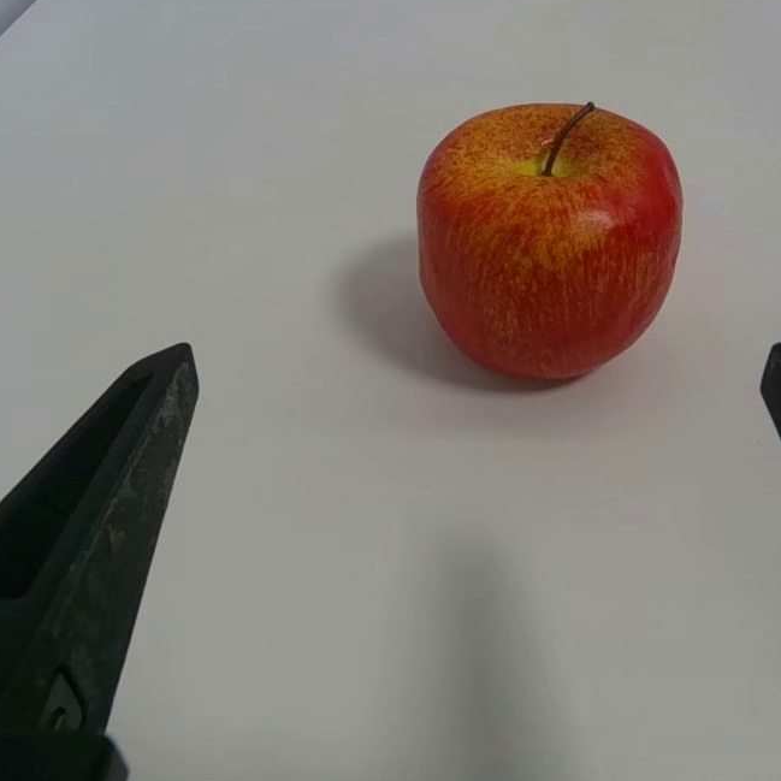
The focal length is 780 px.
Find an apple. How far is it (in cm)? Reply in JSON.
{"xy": [548, 247], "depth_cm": 19.7}
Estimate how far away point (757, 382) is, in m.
0.246
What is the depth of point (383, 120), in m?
0.369
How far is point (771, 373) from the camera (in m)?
0.121
